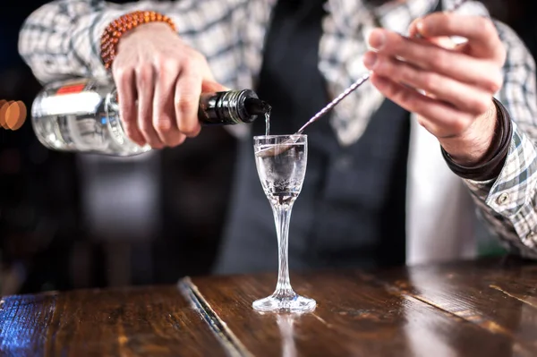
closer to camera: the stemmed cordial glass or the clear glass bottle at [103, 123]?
the stemmed cordial glass
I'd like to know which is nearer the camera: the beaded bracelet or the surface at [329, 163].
the beaded bracelet
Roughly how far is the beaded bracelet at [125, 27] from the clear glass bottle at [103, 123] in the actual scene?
~11.2 cm
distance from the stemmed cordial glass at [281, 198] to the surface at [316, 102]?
~47.3 cm
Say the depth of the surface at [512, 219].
~104.2 cm
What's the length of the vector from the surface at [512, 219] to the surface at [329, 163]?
~34.5 cm
